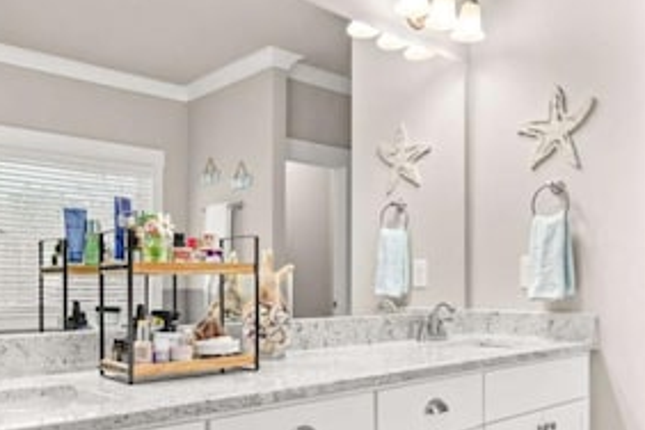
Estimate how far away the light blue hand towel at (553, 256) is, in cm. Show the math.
Opposite edges: (551, 212), (551, 302)
Real size ~ 32.2 cm
Apparent size = 302 - 212 = 90 px
Focal length ~ 670 px
Depth = focal length * real size / apparent size = 670 * 32.2 / 90 = 239.7 cm
